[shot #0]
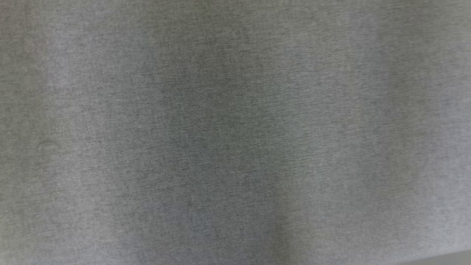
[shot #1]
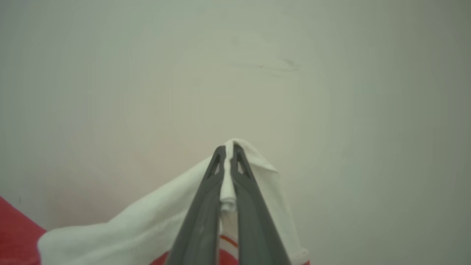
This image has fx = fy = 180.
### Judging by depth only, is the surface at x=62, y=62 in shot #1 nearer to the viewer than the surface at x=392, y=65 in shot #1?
no

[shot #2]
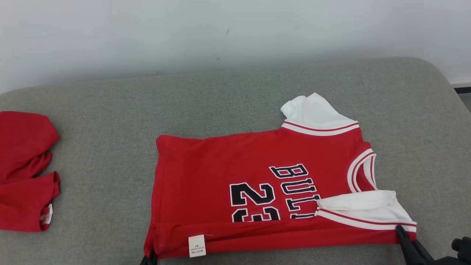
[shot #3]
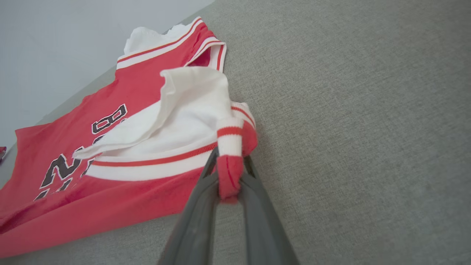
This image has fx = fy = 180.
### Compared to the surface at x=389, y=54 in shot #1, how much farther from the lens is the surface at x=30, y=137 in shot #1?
I'd say 7.9 centimetres.

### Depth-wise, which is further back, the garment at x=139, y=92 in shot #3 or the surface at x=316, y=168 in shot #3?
The garment at x=139, y=92 in shot #3, I'd say.

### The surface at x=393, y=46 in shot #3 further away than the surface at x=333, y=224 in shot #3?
yes

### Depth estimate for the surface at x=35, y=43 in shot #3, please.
49.7 centimetres or so.

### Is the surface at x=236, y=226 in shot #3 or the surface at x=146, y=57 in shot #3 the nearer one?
The surface at x=236, y=226 in shot #3.

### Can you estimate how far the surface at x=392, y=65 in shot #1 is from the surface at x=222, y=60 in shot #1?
My estimate is 26.9 centimetres.

